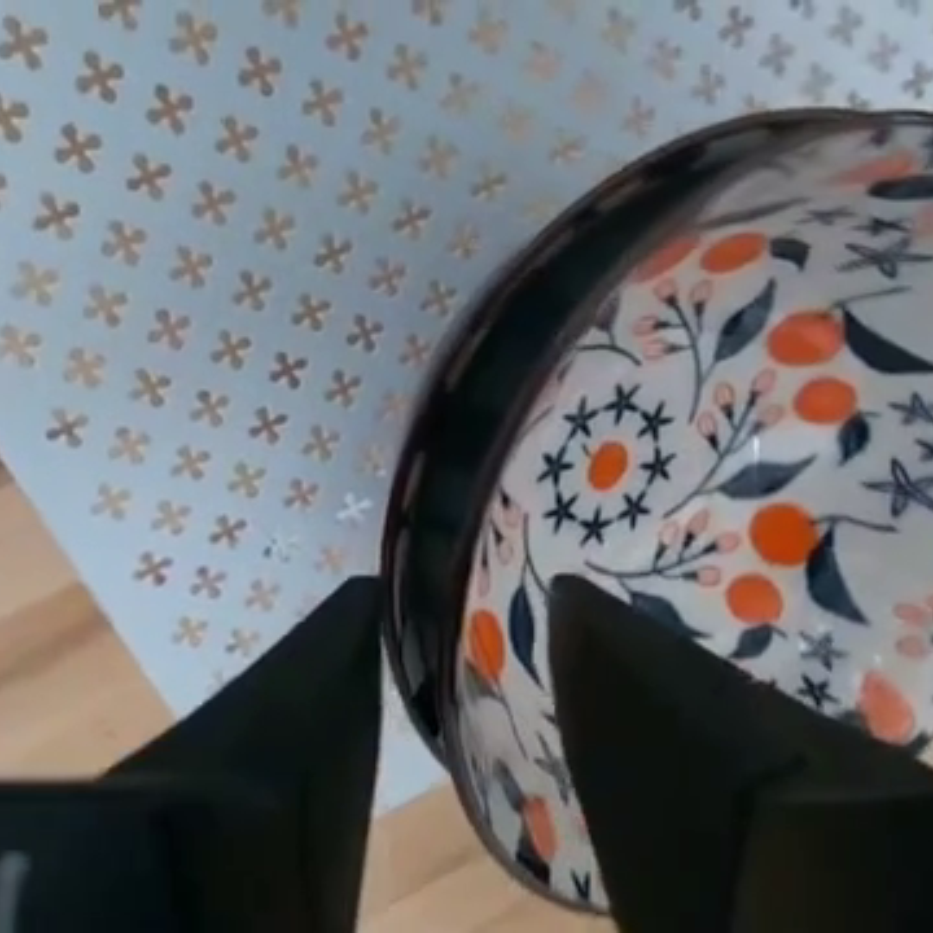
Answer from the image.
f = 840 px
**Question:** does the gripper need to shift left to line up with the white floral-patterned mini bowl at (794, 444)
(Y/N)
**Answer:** N

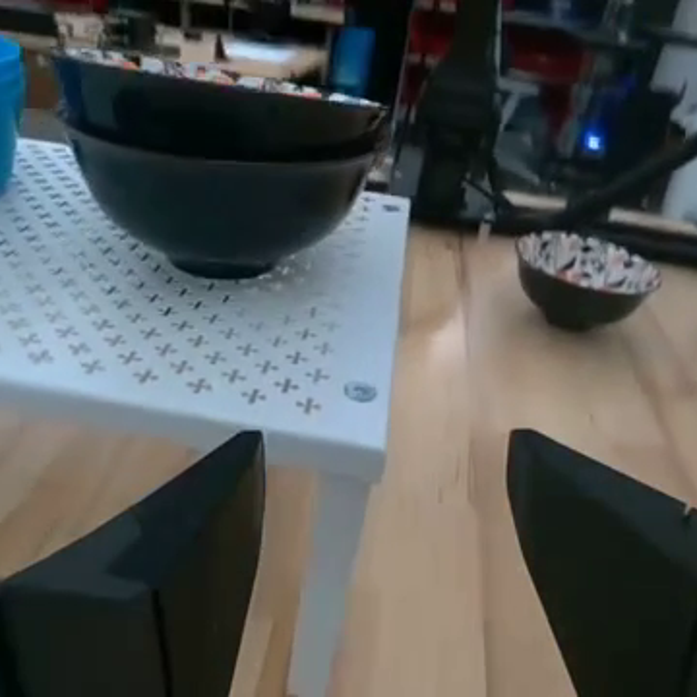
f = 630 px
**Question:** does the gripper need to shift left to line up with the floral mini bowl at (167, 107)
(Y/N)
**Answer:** Y

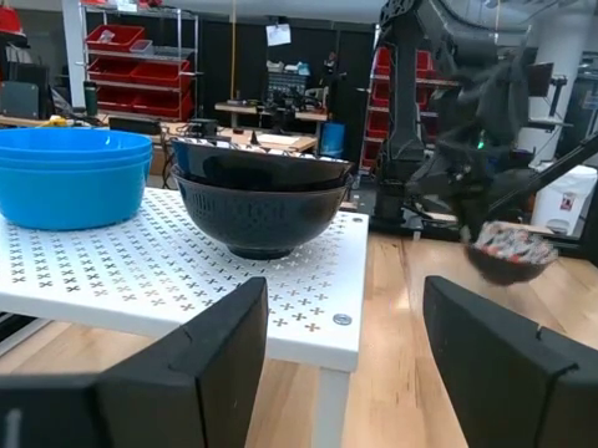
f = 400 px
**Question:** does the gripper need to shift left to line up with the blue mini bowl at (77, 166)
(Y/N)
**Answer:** Y

